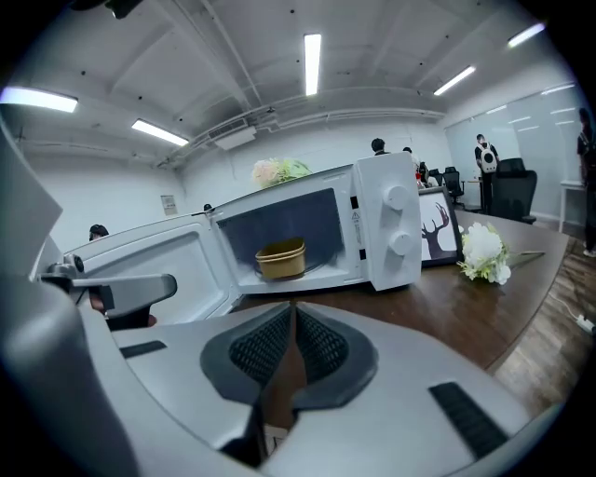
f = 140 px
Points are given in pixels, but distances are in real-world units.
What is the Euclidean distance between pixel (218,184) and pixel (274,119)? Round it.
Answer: 227 centimeters
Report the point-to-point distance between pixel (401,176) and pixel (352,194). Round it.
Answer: 9 centimeters
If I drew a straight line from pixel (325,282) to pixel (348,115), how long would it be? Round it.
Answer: 408 centimeters
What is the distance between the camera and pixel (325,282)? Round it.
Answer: 30 centimeters
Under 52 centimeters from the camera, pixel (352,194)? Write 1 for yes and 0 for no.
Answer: 1
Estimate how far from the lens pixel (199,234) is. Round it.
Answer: 28 centimeters
